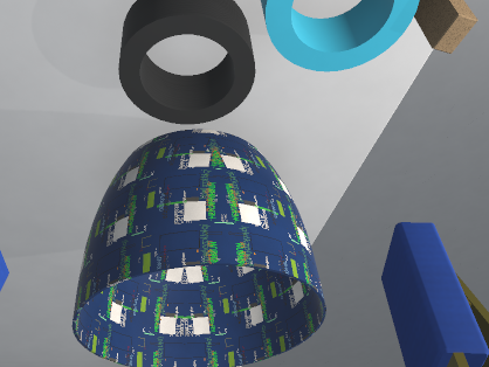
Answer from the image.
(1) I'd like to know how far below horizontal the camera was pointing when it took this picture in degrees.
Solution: about 39°
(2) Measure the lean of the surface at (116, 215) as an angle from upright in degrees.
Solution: about 5°
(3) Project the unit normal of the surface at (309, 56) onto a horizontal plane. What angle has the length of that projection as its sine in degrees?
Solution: about 0°
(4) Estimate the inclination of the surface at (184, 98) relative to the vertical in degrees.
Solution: about 0°
